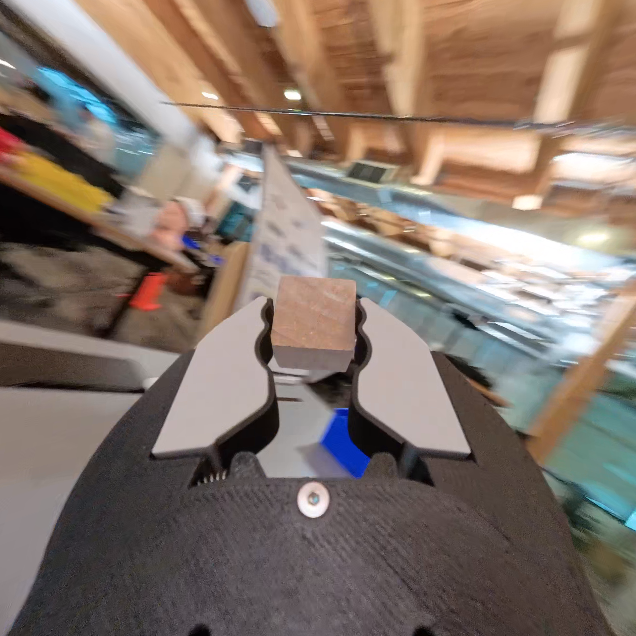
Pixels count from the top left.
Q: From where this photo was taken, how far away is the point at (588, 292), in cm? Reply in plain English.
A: The camera is separated from the point at (588, 292) by 272.3 cm.
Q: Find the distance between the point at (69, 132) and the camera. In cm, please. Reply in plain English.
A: From the lens, the point at (69, 132) is about 426.6 cm away.
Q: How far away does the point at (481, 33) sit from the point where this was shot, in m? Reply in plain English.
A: Looking through the camera, the point at (481, 33) is about 2.075 m away.
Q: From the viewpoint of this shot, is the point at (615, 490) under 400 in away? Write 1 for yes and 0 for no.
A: 1
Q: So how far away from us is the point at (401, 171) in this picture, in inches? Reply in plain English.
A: The range from the camera to the point at (401, 171) is 155.1 in.
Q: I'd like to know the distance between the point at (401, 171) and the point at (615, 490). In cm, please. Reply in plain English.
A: Measured point to point, the point at (401, 171) and the point at (615, 490) are 603.8 cm apart.
